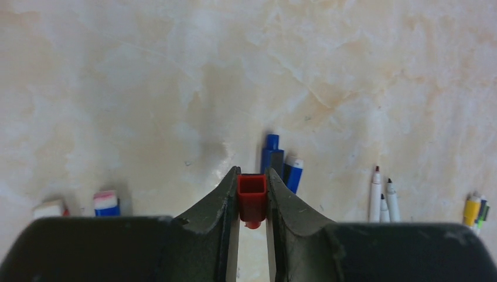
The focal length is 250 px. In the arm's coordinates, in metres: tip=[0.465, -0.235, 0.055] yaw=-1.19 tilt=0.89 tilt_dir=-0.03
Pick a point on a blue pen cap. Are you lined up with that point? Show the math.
Blue pen cap: at (273, 137)
Where the gripper would land, going straight down: (231, 164)
Offset right in the image ~ 0.028 m
Offset up in the image ~ 0.020 m
Image right, in the arm's axes = (cos(yaw), sin(yaw)) = (cos(-1.19), sin(-1.19)) = (0.372, -0.928)
Image up, in the arm's axes = (-sin(yaw), cos(yaw)) = (0.928, 0.372)
Move = offset right * image right + offset up * image up = 0.028 * (0.372, -0.928) + 0.020 * (0.928, 0.372) = (0.029, -0.019) m
Goal = tip + move = (0.465, -0.235) + (0.029, -0.019) = (0.494, -0.254) m
Distance to move = sqrt(0.029**2 + (-0.019)**2) = 0.035 m
Lined up (within 0.02 m)? 0.035 >= 0.02, so no
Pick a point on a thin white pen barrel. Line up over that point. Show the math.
Thin white pen barrel: at (375, 200)
Where the gripper would land, going straight down: (231, 164)
Offset right in the image ~ 0.155 m
Offset up in the image ~ -0.047 m
Image right, in the arm's axes = (cos(yaw), sin(yaw)) = (cos(-1.19), sin(-1.19)) = (0.372, -0.928)
Image up, in the arm's axes = (-sin(yaw), cos(yaw)) = (0.928, 0.372)
Move = offset right * image right + offset up * image up = 0.155 * (0.372, -0.928) + (-0.047) * (0.928, 0.372) = (0.014, -0.161) m
Goal = tip + move = (0.465, -0.235) + (0.014, -0.161) = (0.479, -0.396) m
Distance to move = sqrt(0.014**2 + (-0.161)**2) = 0.162 m
Already lined up (within 0.02 m)? 0.162 >= 0.02, so no
